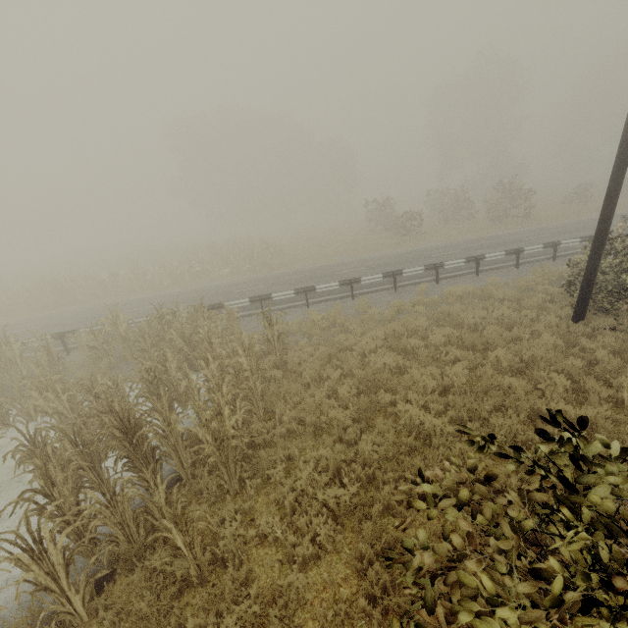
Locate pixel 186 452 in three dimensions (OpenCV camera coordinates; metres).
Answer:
(-2.51, 2.74, 6.19)

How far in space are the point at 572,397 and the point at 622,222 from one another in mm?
13381

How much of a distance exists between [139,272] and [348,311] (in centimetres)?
1698

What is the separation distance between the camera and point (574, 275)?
9.88 metres

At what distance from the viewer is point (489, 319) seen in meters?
10.2

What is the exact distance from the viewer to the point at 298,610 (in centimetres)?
400

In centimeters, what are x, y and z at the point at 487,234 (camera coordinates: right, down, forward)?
(1305, -602, 2366)

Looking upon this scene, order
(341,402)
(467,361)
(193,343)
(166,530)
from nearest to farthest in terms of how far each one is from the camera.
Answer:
(166,530), (341,402), (467,361), (193,343)

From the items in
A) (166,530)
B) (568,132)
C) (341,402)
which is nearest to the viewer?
(166,530)

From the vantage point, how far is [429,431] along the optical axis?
6.18 metres

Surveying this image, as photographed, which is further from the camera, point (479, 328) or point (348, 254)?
point (348, 254)

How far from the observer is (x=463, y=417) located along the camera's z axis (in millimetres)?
6480

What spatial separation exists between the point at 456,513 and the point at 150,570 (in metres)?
4.31

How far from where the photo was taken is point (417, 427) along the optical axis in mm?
6297

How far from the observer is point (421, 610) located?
234cm

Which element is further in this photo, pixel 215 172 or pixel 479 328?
pixel 215 172

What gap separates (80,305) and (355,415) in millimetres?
21466

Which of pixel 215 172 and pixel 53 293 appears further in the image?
pixel 215 172

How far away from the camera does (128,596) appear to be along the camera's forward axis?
162 inches
